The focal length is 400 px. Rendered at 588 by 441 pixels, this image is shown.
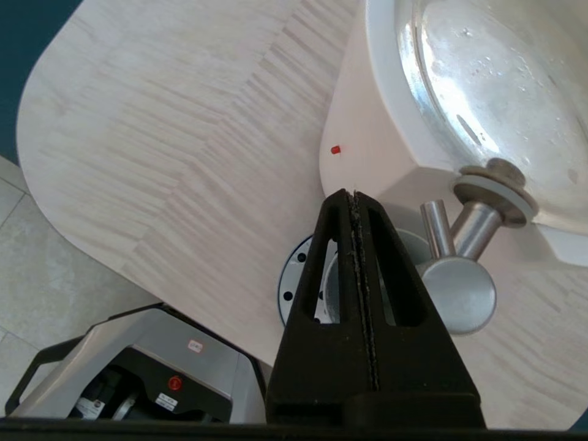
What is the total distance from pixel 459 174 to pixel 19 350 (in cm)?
128.4

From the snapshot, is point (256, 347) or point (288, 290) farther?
point (256, 347)

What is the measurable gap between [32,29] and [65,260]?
62.0cm

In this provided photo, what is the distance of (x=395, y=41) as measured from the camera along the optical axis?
15.7 centimetres

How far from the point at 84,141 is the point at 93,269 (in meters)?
0.82

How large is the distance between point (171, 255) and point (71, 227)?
9.8 cm

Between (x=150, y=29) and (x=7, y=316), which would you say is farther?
(x=7, y=316)

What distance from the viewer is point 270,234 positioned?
0.39m

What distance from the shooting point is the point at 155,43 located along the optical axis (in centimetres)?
41.1

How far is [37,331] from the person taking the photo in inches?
43.01

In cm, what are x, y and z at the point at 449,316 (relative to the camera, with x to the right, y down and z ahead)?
(4.9, 3.1, 12.3)

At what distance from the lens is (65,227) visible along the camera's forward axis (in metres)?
0.39

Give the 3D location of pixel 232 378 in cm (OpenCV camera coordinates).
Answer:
(-13.3, 34.1, 85.8)

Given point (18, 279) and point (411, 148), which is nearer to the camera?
point (411, 148)

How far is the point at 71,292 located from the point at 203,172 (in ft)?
2.98

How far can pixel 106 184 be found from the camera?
1.287ft

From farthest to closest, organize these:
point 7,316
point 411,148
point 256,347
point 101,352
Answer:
point 7,316 → point 101,352 → point 256,347 → point 411,148

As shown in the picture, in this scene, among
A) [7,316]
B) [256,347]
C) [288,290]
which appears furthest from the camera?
[7,316]

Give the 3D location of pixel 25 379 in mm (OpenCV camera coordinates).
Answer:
(-596, 353, 899)

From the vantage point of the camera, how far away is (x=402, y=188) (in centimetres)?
18.3

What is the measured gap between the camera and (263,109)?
40.5 centimetres

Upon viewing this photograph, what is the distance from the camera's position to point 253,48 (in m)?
0.41

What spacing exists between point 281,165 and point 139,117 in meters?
0.15
